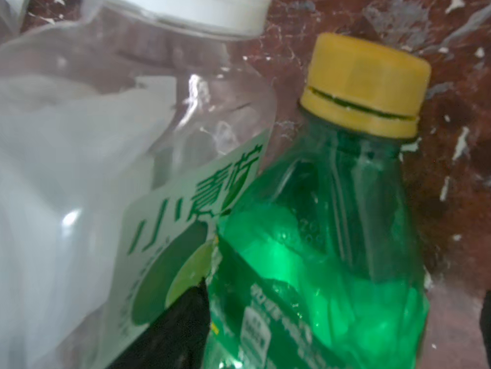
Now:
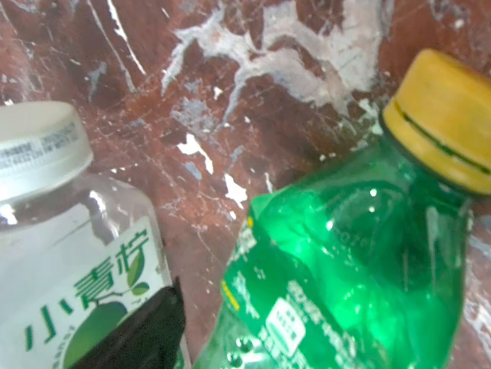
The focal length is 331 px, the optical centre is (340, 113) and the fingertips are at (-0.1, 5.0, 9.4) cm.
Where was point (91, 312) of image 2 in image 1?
[187, 227]
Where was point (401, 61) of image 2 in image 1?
out of view
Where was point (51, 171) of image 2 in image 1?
[245, 13]
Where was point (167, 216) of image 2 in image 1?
[279, 137]
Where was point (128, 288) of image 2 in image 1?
[219, 211]
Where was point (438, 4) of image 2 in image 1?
out of view
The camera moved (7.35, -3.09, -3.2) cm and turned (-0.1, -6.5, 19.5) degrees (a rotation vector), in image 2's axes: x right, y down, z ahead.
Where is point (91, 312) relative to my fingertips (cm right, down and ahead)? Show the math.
Match in image 1: (187, 227)
Lens distortion: small
Without the rotation = (187, 227) rotated by (0.1, 6.5, -19.5) degrees = (274, 259)
Disparity in x = 274 − 91 = 183 px
Pixels from centre = 274 − 340 = -66 px
Depth = (focal length × move right − pixels from centre × move ahead) ÷ disparity = (331 × 7.35 − (-66) × (-3.2)) ÷ 183 = (2432.85 − 211.2) ÷ 183 = 2221.65 ÷ 183 = 12.1 cm
Right of the camera ≈ -9.1 cm
Down from the camera ≈ 6.8 cm
Offset = (right, down, depth) − fingertips = (-9.1, 6.8, 12.1) − (-0.1, 5.0, 9.4) = (-9.0, 1.8, 2.7) cm
Between the fingers? no
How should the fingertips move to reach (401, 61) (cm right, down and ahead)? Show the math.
Match in image 1: out of view, so can't triangulate
Estimated depth ≈ 9.3 cm
Right of the camera = (x − centre x) × depth ÷ focal length = (401 − 340) × 9.3 ÷ 331 = 1.7 cm
Down from the camera = (y − centre y) × depth ÷ focal length = (61 − 113) × 9.3 ÷ 331 = -1.5 cm
Offset = (right, down, depth) − fingertips = (1.7, -1.5, 9.3) − (-0.1, 5.0, 9.4) = (1.8, -6.5, -0.1) cm
Between the fingers? no
